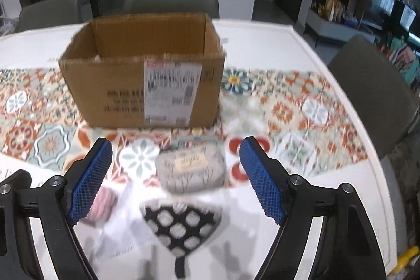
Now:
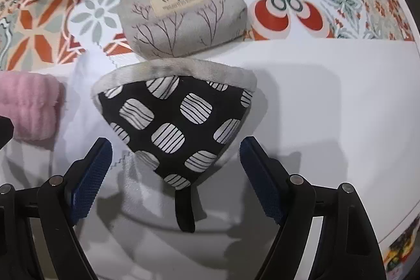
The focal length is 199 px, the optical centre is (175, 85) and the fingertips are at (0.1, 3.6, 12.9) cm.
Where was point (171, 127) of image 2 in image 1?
[180, 226]
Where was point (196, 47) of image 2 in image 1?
[195, 191]
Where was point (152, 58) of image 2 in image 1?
[174, 195]
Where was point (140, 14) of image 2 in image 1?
[168, 169]
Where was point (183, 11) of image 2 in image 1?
[192, 172]
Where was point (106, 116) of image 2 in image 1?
[147, 218]
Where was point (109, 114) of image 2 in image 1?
[150, 217]
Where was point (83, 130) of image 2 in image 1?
[126, 222]
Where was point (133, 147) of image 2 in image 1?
[160, 233]
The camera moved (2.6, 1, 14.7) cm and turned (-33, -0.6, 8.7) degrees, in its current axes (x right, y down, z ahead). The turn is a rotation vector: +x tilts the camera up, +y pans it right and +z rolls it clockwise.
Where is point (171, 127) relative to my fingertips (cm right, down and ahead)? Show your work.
In image 1: (180, 226)
Lens distortion: too large to triangulate
Depth ≈ 10.7 cm
Right of the camera = (x - centre x) * depth / focal length = (171 - 175) * 10.7 / 199 = -0.2 cm
Down from the camera = (y - centre y) * depth / focal length = (127 - 85) * 10.7 / 199 = 2.3 cm
Offset = (right, down, depth) - fingertips = (-0.2, 2.3, 10.7) - (0.1, 3.6, 12.9) = (-0.3, -1.3, -2.2) cm
Would the fingertips close on that exact spot? no
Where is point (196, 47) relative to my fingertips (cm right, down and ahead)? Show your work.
In image 1: (195, 191)
Lens distortion: too large to triangulate
Depth ≈ 13.5 cm
Right of the camera = (x - centre x) * depth / focal length = (196 - 175) * 13.5 / 199 = 1.4 cm
Down from the camera = (y - centre y) * depth / focal length = (47 - 85) * 13.5 / 199 = -2.6 cm
Offset = (right, down, depth) - fingertips = (1.4, -2.6, 13.5) - (0.1, 3.6, 12.9) = (1.3, -6.2, 0.6) cm
Would the fingertips close on that exact spot? no
